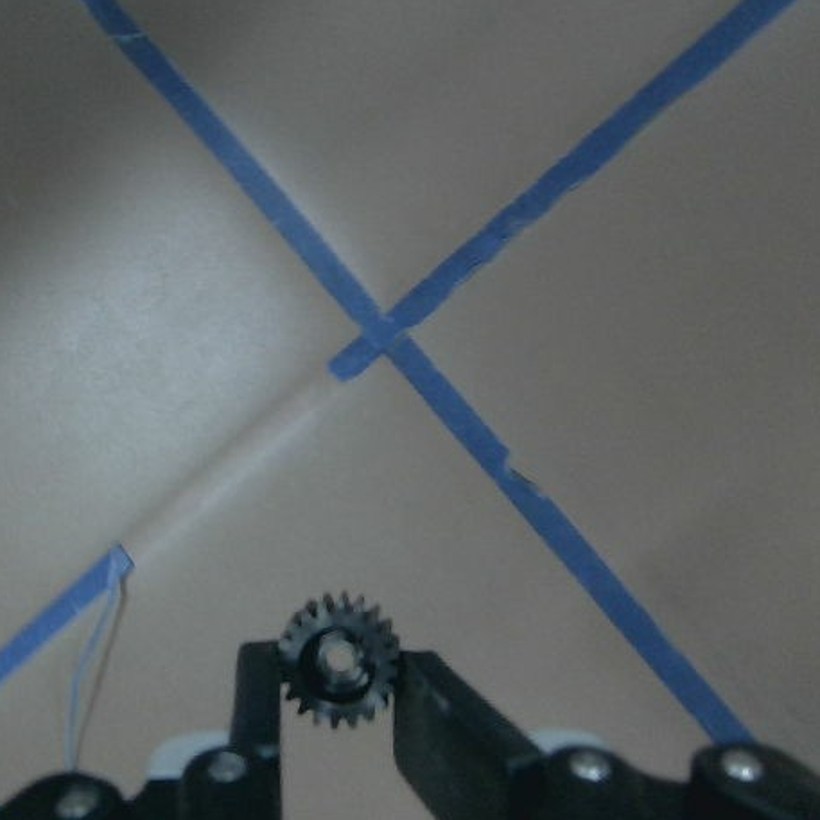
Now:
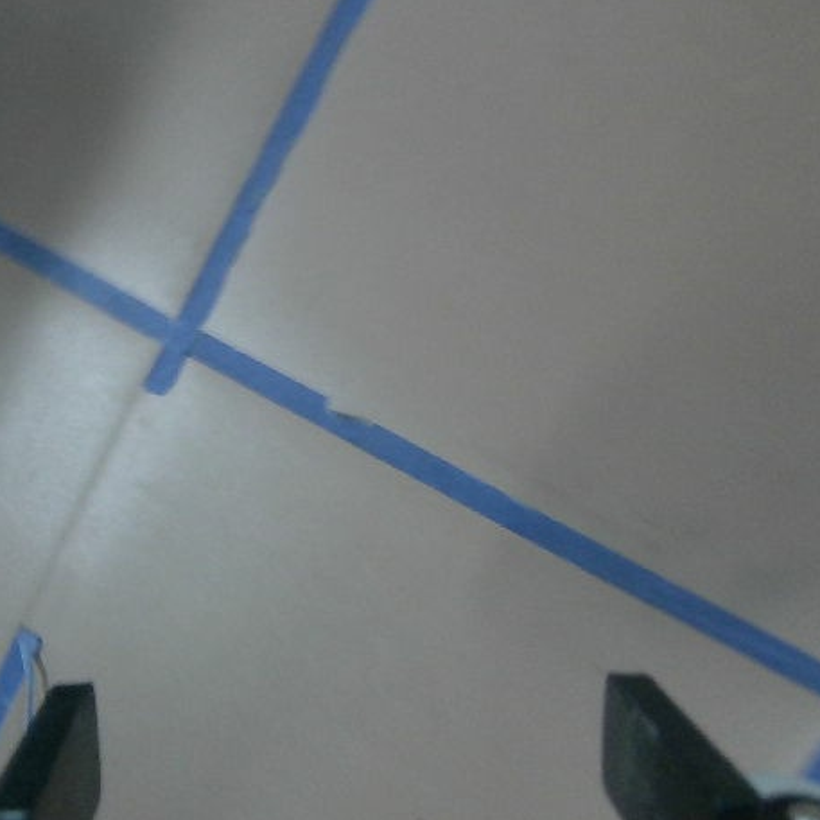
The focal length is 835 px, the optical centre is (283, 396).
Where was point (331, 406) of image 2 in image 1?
[510, 462]
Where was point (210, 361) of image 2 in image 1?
[405, 368]
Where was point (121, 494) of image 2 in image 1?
[262, 459]
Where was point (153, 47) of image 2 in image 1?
[476, 29]
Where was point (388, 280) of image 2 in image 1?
[625, 361]
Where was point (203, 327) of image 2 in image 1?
[410, 332]
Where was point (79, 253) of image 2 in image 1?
[313, 211]
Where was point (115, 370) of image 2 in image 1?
[305, 339]
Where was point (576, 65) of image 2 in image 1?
out of view
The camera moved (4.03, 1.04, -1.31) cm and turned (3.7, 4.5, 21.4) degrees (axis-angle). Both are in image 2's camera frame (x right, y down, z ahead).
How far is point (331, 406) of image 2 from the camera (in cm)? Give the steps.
Match in image 1: (510, 462)
Lens distortion: small
With the camera's turn undone = (510, 462) rotated by (-3.7, -4.5, -21.4) degrees = (461, 439)
Shift in x = 461 - 331 = 130 px
Pixels from centre = 461 - 283 = 178 px
Depth = (focal length · move right - pixels from centre · move ahead) / shift = (835 · 4.03 - 178 · (-1.31)) / 130 = (3365.05 - (-233.18)) / 130 = 3598.23 / 130 = 27.7 cm
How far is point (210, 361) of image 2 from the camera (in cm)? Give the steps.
Match in image 1: (405, 368)
Lens distortion: small
With the camera's turn undone = (405, 368) rotated by (-3.7, -4.5, -21.4) degrees = (331, 391)
Shift in x = 331 - 210 = 121 px
Pixels from centre = 331 - 283 = 48 px
Depth = (focal length · move right - pixels from centre · move ahead) / shift = (835 · 4.03 - 48 · (-1.31)) / 121 = (3365.05 - (-62.88)) / 121 = 3427.93 / 121 = 28.3 cm
